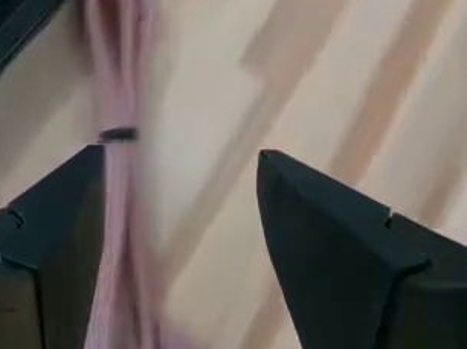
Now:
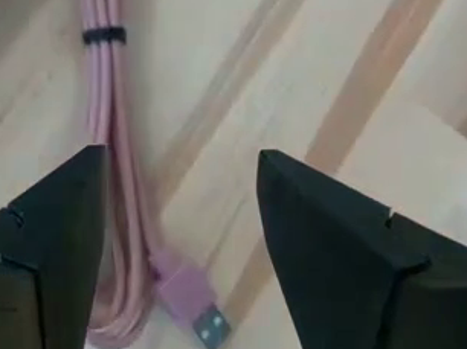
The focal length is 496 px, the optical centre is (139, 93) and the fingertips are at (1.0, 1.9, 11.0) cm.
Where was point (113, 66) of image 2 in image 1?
[125, 161]
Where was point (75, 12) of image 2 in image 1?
[91, 116]
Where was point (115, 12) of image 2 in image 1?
[130, 116]
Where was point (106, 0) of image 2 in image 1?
[122, 105]
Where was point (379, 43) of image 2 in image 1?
[350, 141]
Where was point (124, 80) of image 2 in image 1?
[134, 173]
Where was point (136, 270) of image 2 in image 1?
out of view
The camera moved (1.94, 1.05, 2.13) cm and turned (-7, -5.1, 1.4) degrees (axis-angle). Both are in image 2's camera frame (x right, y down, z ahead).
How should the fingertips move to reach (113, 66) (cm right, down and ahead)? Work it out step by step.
Same point in image 1: (125, 161)
Lens distortion: small
Corrected for the turn = (125, 161) rotated by (7, 5.1, -1.4) degrees = (170, 100)
Parallax in x = 170 − 113 = 57 px
Pixels from centre = 170 − 139 = 31 px
Depth = (focal length × move right − pixels from centre × move ahead) / parallax = (496 × 1.94 − 31 × 2.13) / 57 = (962.24 − 66.03) / 57 = 896.21 / 57 = 15.7 cm
Right of the camera = (x − centre x) × depth / focal length = (113 − 139) × 15.7 / 496 = -0.8 cm
Down from the camera = (y − centre y) × depth / focal length = (66 − 93) × 15.7 / 496 = -0.9 cm
From the fingertips = (right, down, depth) − fingertips = (-0.8, -0.9, 15.7) − (1.0, 1.9, 11.0) = (-1.8, -2.8, 4.7) cm
Between the fingers? no
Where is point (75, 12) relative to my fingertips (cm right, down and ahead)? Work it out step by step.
Same point in image 1: (91, 116)
Lens distortion: small
Corrected for the turn = (91, 116) rotated by (7, 5.1, -1.4) degrees = (135, 56)
Parallax in x = 135 − 75 = 60 px
Pixels from centre = 135 − 139 = -4 px
Depth = (focal length × move right − pixels from centre × move ahead) / parallax = (496 × 1.94 − (-4) × 2.13) / 60 = (962.24 − (-8.52)) / 60 = 970.76 / 60 = 16.2 cm
Right of the camera = (x − centre x) × depth / focal length = (75 − 139) × 16.2 / 496 = -2.1 cm
Down from the camera = (y − centre y) × depth / focal length = (12 − 93) × 16.2 / 496 = -2.6 cm
From the fingertips = (right, down, depth) − fingertips = (-2.1, -2.6, 16.2) − (1.0, 1.9, 11.0) = (-3.1, -4.5, 5.2) cm
Between the fingers? no
